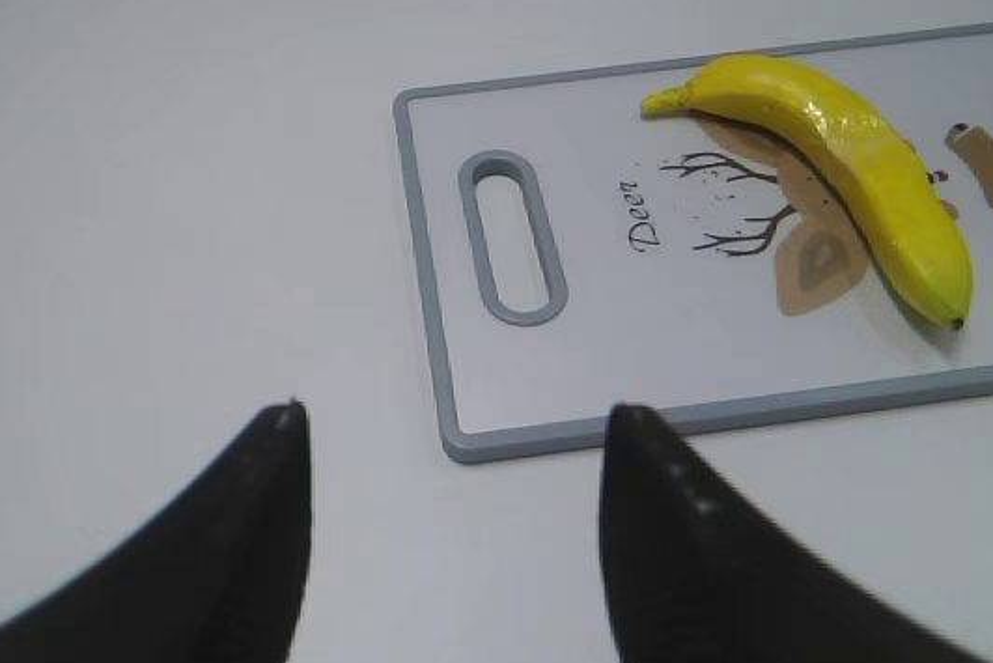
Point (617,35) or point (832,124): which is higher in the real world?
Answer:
point (832,124)
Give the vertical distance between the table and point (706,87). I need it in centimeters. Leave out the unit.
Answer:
2.4
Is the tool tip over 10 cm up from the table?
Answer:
yep
